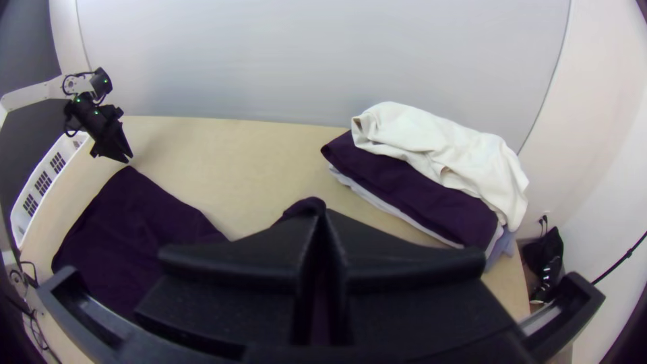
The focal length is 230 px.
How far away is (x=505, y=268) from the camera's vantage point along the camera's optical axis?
0.258 metres

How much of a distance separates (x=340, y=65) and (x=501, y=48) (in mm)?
449

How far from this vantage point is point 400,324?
3.0 cm

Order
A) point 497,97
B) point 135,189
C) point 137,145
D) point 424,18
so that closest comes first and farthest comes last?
point 135,189 < point 424,18 < point 137,145 < point 497,97

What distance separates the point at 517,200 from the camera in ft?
0.820

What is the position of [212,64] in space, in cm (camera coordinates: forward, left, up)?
(59.1, 32.9, 26.6)

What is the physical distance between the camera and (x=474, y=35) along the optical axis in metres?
0.433

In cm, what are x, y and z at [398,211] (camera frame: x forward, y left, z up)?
(33.5, -11.4, -8.8)

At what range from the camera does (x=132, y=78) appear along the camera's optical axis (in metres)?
0.635

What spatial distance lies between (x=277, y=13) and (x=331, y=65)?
0.638 feet

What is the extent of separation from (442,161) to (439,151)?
0.56 inches

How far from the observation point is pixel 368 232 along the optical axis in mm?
64

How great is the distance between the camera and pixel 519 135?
584 millimetres

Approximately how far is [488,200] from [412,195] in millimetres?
111

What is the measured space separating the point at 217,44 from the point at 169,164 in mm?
354

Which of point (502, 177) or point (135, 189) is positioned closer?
point (502, 177)

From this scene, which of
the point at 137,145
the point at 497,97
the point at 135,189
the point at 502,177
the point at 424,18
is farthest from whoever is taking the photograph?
the point at 497,97

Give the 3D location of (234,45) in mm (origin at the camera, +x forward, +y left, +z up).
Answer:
(549, 243, 297)

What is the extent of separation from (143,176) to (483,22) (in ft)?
2.878

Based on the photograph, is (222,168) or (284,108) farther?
(284,108)

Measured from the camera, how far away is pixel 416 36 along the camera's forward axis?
473mm

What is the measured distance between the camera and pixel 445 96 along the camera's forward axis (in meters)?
0.559

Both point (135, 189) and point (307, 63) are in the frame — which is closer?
point (135, 189)
